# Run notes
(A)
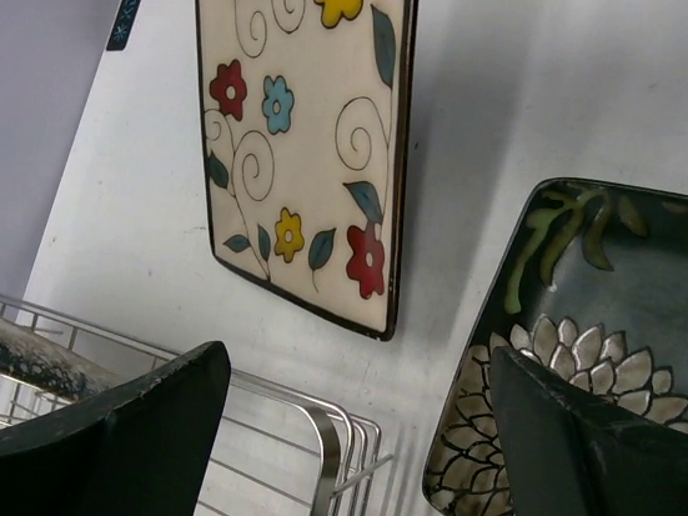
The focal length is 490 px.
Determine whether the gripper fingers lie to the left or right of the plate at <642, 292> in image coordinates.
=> left
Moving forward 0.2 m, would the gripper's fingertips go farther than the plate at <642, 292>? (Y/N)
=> Y
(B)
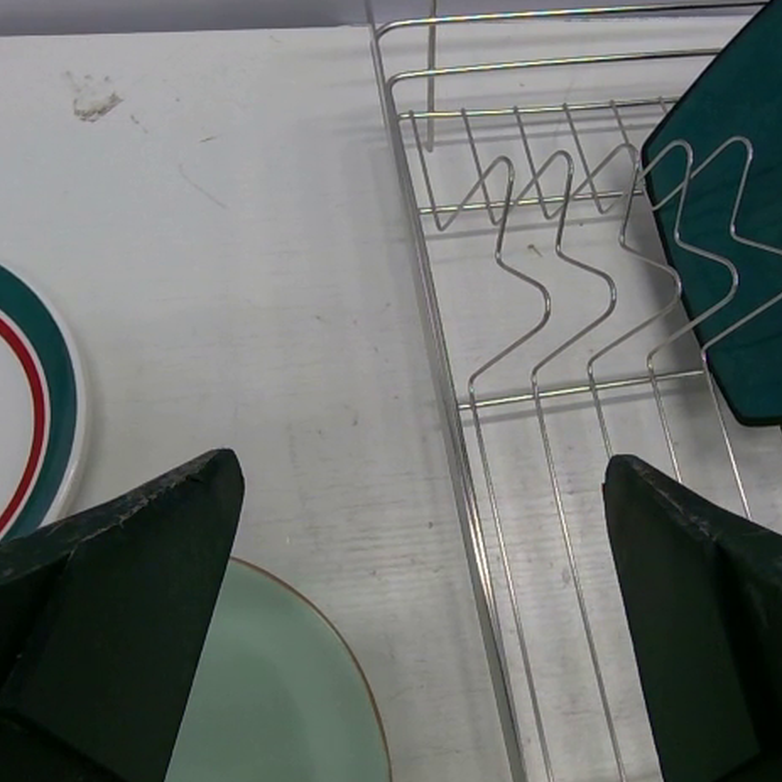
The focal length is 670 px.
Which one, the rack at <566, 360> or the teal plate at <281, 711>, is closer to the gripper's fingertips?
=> teal plate
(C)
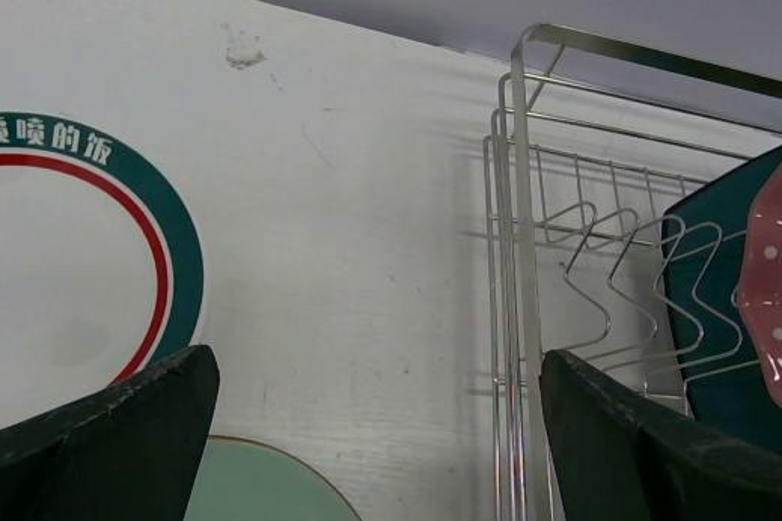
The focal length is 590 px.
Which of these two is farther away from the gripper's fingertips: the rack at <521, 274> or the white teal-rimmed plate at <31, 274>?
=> white teal-rimmed plate
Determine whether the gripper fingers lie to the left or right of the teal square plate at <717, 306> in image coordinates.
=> left
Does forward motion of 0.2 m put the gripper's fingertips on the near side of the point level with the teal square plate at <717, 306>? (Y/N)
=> N
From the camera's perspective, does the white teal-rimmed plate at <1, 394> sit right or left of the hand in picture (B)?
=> left
